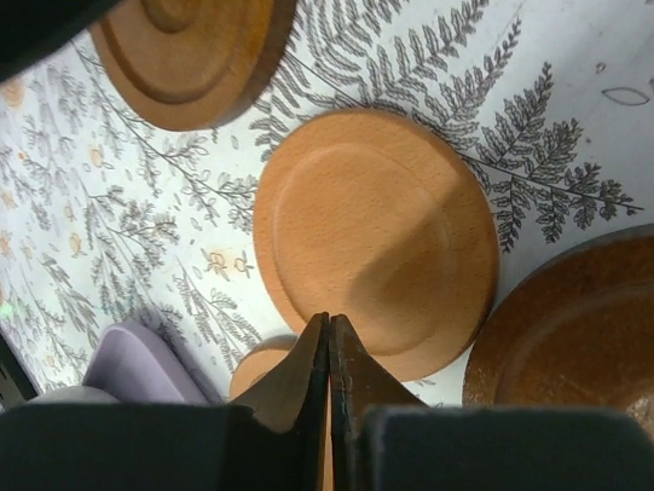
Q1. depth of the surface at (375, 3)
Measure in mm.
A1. Close to 135 millimeters.

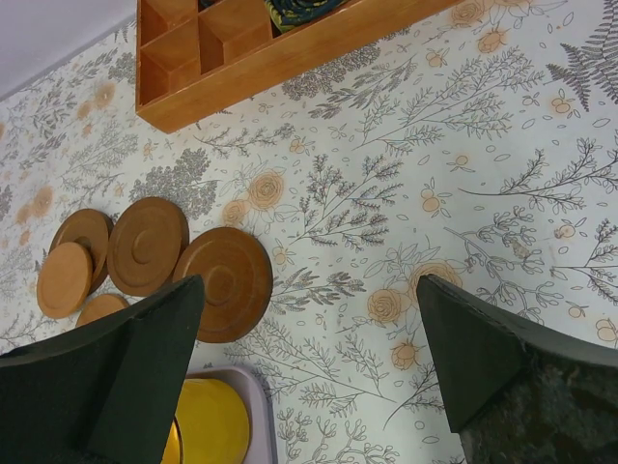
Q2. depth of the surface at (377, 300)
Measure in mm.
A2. Close to 300 millimeters.

